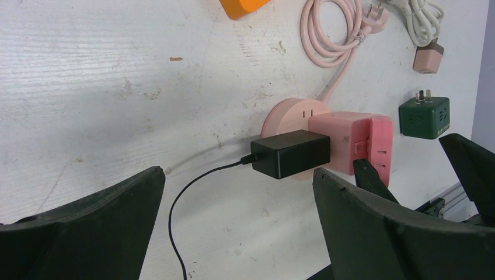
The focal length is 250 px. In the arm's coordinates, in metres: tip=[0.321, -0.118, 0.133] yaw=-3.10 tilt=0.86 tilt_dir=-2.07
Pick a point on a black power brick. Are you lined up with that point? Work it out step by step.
Black power brick: pixel (290, 153)
Spot straight below the gripper: (178, 140)
Error right in the picture ~ 0.082 m
Error up in the picture ~ -0.007 m
Picture right, in the arm's axes = (cos(yaw), sin(yaw)) = (cos(-3.10), sin(-3.10)) = (-0.999, -0.042)
Picture up, in the arm's axes = (-sin(yaw), cos(yaw)) = (0.042, -0.999)
Move = error right * picture right + error up * picture up = 0.082 * (-0.999, -0.042) + (-0.007) * (0.042, -0.999) = (-0.082, 0.004) m
Goal = tip + move = (0.321, -0.118) + (-0.082, 0.004) = (0.239, -0.114) m
Distance to move = sqrt((-0.082)**2 + 0.004**2) = 0.082 m
Lined up (within 0.02 m)? 0.082 >= 0.02, so no
